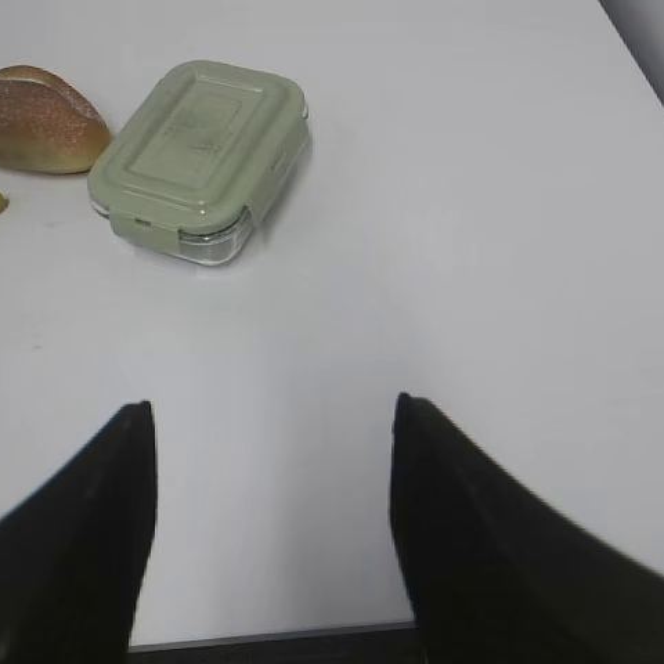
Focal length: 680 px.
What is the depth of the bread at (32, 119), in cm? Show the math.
Real span ≈ 7.1 cm
Edges: (9, 166), (54, 76)
Apparent span = sqrt((54 - 9)^2 + (166 - 76)^2) = 101 px
Depth = focal length * real span / apparent span = 680 * 7.1 / 101 = 47.8 cm
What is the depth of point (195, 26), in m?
0.59
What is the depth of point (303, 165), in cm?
48.4
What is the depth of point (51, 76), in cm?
48.3
